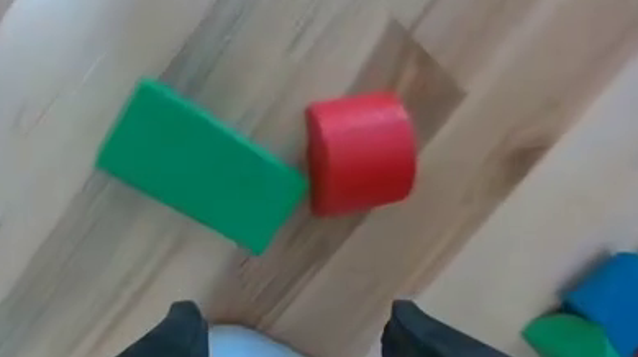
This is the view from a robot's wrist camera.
Is it true that the green bar is within 2 cm of the gripper's pointing axis? Return a boolean.
False
Straight-line from the fingertips, is the red cylinder at most 5 cm away? Return a boolean.
False
